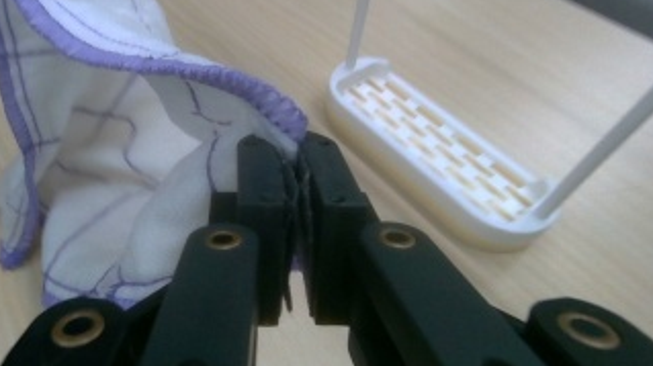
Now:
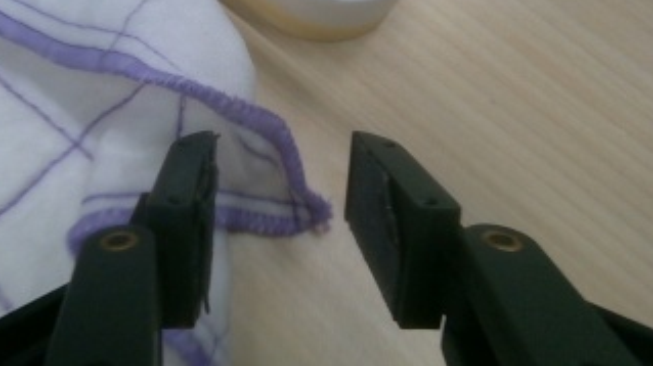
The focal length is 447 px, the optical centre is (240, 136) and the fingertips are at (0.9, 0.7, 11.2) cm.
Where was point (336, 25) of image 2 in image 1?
[499, 243]
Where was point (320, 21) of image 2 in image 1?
[488, 239]
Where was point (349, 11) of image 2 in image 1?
[508, 236]
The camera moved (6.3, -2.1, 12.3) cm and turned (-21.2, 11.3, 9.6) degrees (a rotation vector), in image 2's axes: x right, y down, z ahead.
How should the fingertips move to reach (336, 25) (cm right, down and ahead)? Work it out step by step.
Same point in image 1: (499, 243)
Lens distortion: too large to triangulate
Depth by eye: about 15.7 cm
Right of the camera = (x - centre x) * depth / focal length = (336 - 240) * 15.7 / 447 = 3.4 cm
Down from the camera = (y - centre y) * depth / focal length = (25 - 136) * 15.7 / 447 = -3.9 cm
Offset = (right, down, depth) - fingertips = (3.4, -3.9, 15.7) - (0.9, 0.7, 11.2) = (2.5, -4.6, 4.5) cm
Between the fingers? no
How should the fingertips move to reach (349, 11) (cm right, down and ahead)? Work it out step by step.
Same point in image 1: (508, 236)
Lens distortion: too large to triangulate
Depth by eye: about 15.0 cm
Right of the camera = (x - centre x) * depth / focal length = (349 - 240) * 15.0 / 447 = 3.7 cm
Down from the camera = (y - centre y) * depth / focal length = (11 - 136) * 15.0 / 447 = -4.2 cm
Offset = (right, down, depth) - fingertips = (3.7, -4.2, 15.0) - (0.9, 0.7, 11.2) = (2.8, -4.9, 3.8) cm
Between the fingers? no
